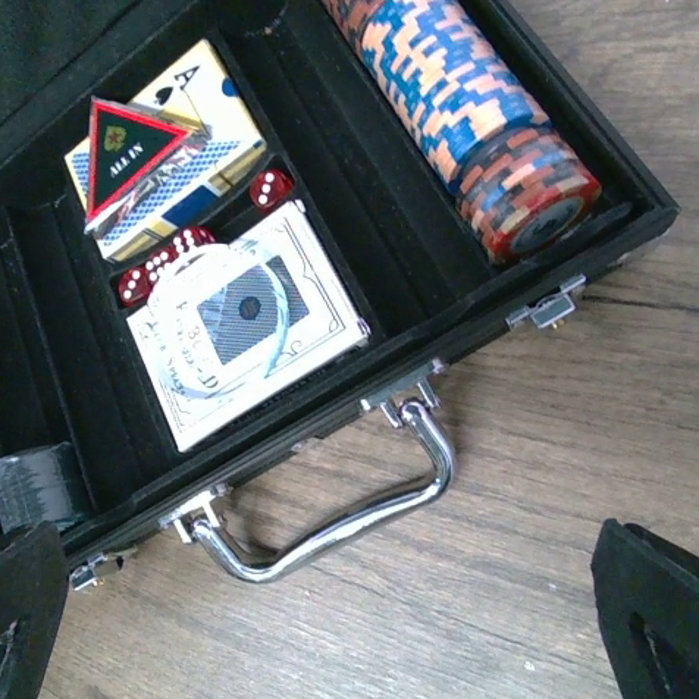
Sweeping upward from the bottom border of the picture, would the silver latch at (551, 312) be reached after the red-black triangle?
No.
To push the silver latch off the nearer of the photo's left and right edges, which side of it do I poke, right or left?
Left.
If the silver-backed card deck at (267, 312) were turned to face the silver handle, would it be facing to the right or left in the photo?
Right.
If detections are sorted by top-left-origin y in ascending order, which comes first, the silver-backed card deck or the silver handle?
The silver-backed card deck.
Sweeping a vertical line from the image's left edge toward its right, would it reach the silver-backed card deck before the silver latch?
Yes.
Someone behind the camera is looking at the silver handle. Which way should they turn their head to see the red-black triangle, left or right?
Left.
